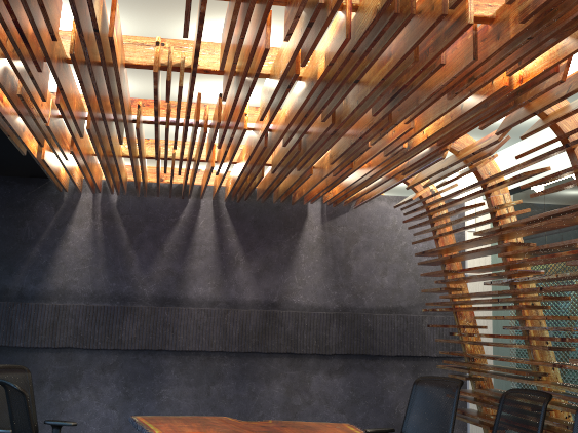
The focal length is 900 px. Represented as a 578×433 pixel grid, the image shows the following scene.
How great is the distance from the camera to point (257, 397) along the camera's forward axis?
10230mm

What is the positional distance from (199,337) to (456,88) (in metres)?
5.79

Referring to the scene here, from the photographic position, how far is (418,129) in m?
6.19

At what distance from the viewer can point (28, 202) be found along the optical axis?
1011 centimetres

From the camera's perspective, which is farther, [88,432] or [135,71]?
[88,432]

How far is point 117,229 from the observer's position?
10.2 m

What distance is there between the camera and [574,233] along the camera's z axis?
8462 millimetres

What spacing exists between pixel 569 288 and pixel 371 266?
4703 mm

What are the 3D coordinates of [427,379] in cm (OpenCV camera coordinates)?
(115, 132, 770)

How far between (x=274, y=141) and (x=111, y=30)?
106 inches

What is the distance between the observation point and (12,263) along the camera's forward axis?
10.0 meters

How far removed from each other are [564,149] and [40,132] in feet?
13.0

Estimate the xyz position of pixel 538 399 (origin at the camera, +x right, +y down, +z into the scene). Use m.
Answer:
(1.63, 1.18, 6.09)

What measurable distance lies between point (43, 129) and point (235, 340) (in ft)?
13.8

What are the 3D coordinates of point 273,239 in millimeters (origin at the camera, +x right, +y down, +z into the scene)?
(-171, 250, 10434)

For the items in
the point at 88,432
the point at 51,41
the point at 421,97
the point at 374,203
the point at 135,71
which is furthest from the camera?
the point at 374,203

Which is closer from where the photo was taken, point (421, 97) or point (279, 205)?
point (421, 97)

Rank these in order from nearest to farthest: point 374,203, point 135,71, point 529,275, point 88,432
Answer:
point 529,275 < point 135,71 < point 88,432 < point 374,203

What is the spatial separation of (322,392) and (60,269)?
316 centimetres

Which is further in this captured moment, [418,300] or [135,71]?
[418,300]

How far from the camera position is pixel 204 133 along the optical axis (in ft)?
21.6

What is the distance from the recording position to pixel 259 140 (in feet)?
21.9

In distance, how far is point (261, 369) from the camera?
10.3 metres
